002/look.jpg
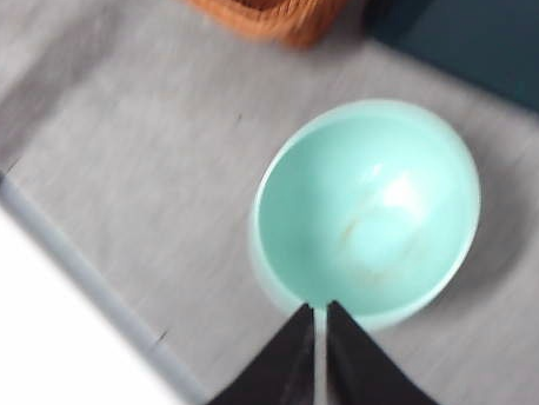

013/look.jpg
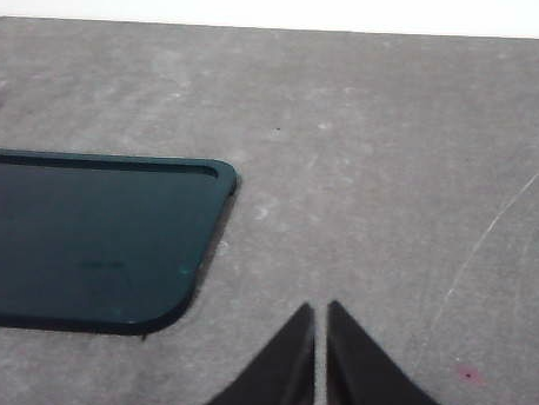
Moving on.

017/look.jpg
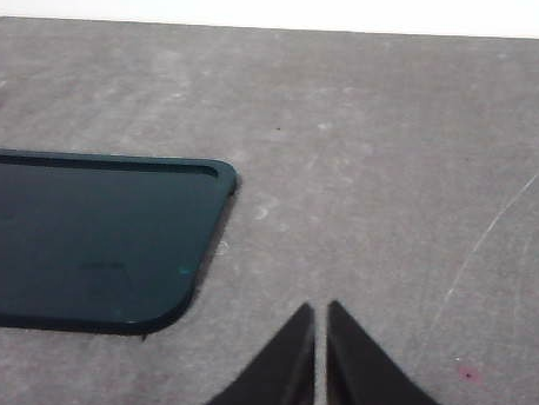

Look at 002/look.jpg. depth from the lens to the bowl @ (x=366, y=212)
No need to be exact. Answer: 33 cm
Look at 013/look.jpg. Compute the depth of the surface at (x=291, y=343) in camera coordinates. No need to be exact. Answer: 10 cm
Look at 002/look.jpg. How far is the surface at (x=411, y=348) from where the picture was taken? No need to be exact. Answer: 29 cm
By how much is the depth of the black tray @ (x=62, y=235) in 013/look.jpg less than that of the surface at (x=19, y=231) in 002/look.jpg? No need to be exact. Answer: 11 cm
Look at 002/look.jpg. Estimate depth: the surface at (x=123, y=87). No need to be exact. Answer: 46 cm
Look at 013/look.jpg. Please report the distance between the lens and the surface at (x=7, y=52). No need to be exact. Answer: 63 cm
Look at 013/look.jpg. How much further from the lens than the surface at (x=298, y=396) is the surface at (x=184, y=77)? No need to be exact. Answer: 47 cm
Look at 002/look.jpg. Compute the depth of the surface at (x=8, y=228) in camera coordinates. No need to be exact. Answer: 45 cm
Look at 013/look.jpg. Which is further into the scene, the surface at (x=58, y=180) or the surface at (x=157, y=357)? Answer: The surface at (x=58, y=180)
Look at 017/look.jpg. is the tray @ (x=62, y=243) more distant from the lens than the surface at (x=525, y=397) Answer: Yes
